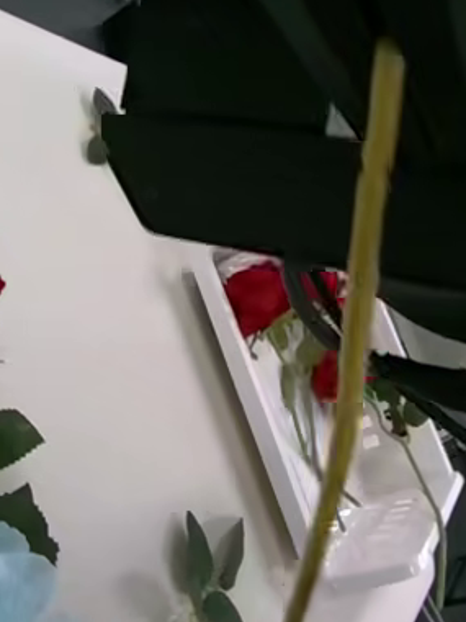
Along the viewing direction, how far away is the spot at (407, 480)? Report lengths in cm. 79.3 centimeters
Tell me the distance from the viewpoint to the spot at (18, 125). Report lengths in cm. 53.1 centimeters
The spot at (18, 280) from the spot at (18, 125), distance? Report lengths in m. 0.148 meters
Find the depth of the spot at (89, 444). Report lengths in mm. 476 millimeters
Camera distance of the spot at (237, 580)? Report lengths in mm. 566 millimeters
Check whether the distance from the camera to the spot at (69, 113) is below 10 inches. no
